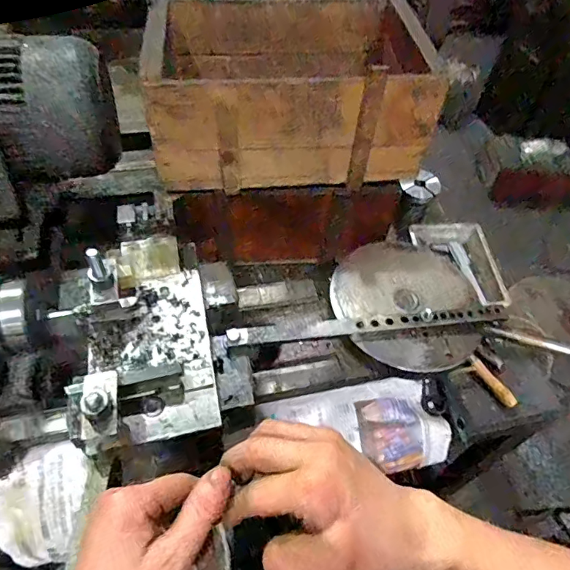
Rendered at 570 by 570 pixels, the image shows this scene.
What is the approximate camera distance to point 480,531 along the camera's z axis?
0.982 ft

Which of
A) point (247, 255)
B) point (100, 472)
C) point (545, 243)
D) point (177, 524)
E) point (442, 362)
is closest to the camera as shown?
point (177, 524)

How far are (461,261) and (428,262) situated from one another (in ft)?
0.70

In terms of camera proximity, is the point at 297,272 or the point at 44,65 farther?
the point at 297,272

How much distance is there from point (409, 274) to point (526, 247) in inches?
65.31

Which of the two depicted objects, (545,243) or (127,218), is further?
(545,243)

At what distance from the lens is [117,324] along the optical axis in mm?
462

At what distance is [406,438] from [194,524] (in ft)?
1.31

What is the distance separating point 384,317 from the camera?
550mm

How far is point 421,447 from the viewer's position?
23.64 inches

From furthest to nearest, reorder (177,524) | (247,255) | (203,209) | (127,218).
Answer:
1. (247,255)
2. (203,209)
3. (127,218)
4. (177,524)

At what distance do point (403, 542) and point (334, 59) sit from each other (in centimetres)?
66.3

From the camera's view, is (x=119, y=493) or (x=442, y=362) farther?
(x=442, y=362)

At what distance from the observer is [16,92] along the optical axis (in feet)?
1.94

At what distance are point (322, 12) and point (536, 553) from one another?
27.39 inches

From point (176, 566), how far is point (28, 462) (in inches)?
14.84

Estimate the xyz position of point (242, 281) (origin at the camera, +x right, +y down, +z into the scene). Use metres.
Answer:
(-0.070, -0.005, 0.758)

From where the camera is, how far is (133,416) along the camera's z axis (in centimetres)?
41.6

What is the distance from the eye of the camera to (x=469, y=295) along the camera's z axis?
0.58 metres

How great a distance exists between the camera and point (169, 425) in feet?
1.34

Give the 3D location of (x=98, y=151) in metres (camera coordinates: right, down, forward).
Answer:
(-0.264, -0.189, 0.656)

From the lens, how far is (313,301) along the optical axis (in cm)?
60.0

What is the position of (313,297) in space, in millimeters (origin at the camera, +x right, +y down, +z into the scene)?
(37, 16, 600)
